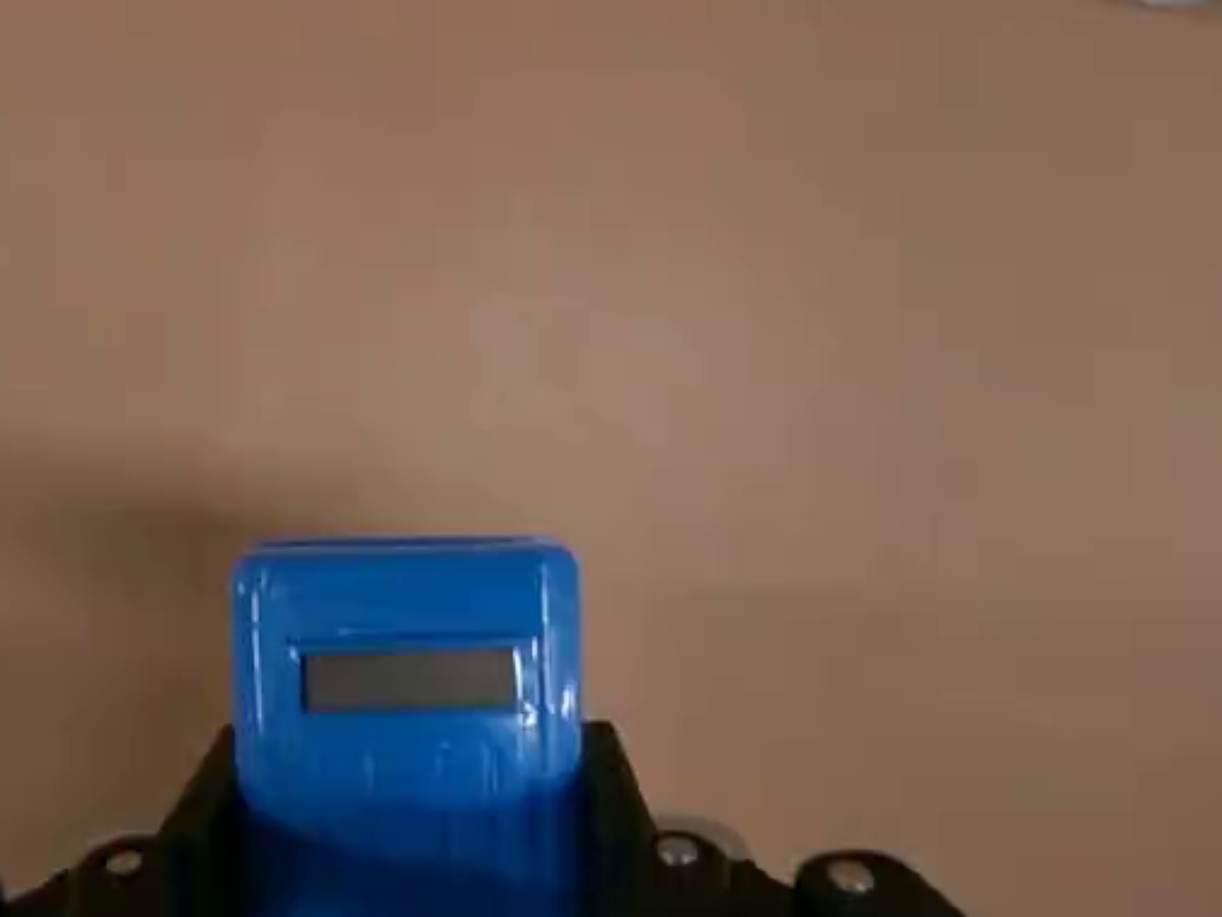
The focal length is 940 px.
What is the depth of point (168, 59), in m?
0.301
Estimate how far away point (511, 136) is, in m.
0.311
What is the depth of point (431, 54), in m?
0.309
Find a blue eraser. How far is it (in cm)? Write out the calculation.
Location: (407, 678)
Edges: (237, 773), (579, 769)
Span in the image = sqrt((579 - 237)^2 + (773 - 769)^2) = 342 px
Real span ≈ 4.8 cm
Depth = focal length * real span / span in the image = 940 * 4.8 / 342 = 13.2 cm
